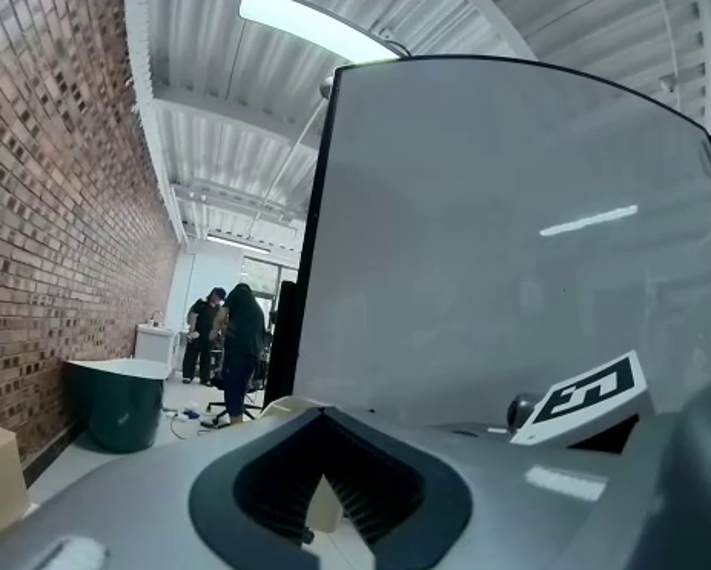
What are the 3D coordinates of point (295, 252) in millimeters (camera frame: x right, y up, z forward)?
(-1056, 587, 4011)

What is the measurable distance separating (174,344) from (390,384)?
335.0 cm

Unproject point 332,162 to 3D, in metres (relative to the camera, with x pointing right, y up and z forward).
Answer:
(-0.036, 0.222, 0.393)

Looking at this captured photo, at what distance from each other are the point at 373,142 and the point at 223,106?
2.15 meters

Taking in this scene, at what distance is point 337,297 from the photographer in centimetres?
32.7

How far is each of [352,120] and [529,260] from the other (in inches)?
15.46

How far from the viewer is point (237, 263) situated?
3771 mm

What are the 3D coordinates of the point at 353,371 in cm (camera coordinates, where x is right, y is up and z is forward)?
(0.0, -11.4, 29.6)

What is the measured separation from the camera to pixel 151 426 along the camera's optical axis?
1073 millimetres

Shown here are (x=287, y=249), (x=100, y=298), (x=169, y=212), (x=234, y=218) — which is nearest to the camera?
(x=100, y=298)

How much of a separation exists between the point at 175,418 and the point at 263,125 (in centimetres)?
294.8

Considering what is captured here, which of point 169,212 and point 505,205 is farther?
point 169,212

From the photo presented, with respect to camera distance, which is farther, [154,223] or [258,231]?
[258,231]

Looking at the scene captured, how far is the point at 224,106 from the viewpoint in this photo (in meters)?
1.59

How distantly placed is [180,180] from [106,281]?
2166 millimetres

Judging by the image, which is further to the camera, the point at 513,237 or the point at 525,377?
the point at 513,237

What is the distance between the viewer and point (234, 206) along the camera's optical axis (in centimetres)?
312.9

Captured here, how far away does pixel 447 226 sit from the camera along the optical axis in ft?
1.05

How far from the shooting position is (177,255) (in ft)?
11.07

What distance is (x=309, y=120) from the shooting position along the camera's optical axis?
180.2cm

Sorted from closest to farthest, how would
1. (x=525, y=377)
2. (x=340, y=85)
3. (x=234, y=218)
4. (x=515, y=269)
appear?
(x=525, y=377)
(x=515, y=269)
(x=340, y=85)
(x=234, y=218)

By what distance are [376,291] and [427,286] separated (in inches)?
2.64

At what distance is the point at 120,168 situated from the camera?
3.658 ft
